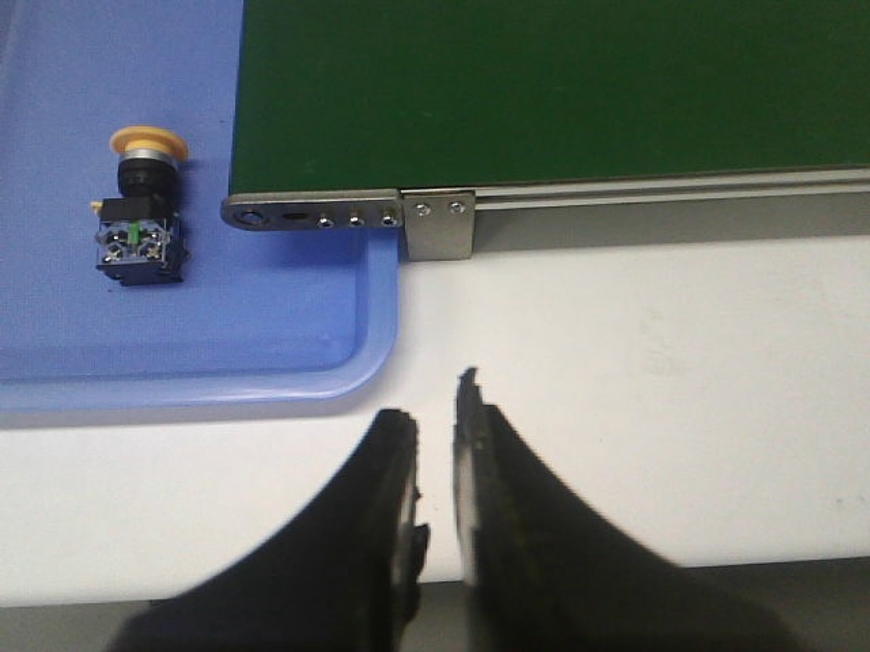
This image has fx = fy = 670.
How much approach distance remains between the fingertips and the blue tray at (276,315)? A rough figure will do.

Approx. 23 centimetres

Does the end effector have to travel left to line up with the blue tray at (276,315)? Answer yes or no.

Yes

